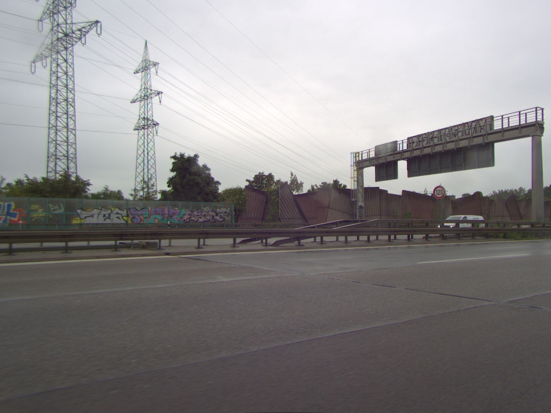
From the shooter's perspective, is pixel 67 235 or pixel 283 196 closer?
pixel 67 235

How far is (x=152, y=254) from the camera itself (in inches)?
404

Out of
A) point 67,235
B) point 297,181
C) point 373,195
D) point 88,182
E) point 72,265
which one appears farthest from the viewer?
point 297,181

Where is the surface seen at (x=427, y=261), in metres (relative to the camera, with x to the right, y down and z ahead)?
(4.38, 1.53, 9.58)

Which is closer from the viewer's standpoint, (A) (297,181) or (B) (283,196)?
(B) (283,196)

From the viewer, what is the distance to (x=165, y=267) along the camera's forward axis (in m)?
8.12

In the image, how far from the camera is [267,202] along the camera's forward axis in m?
35.9

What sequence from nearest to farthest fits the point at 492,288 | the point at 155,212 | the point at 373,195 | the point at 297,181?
the point at 492,288 → the point at 155,212 → the point at 373,195 → the point at 297,181

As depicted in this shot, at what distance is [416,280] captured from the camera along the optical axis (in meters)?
6.98

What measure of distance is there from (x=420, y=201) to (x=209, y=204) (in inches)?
1199

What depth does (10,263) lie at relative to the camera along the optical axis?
847 centimetres

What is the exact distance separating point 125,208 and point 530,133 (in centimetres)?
3203

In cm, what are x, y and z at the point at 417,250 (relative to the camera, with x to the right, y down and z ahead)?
(510, 153, 1197)

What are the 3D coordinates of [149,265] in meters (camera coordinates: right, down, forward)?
(-3.02, 1.36, 8.25)

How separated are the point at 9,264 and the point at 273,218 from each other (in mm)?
27570

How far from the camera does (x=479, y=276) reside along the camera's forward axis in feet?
24.7

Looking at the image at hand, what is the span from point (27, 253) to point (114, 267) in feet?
10.7

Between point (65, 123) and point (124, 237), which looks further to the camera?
point (65, 123)

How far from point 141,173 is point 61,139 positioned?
18.5 metres

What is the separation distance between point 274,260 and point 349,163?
109 feet

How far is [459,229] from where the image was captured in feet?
60.7

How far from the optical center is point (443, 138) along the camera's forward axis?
30.5 meters

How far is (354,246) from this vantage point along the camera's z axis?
13377 millimetres
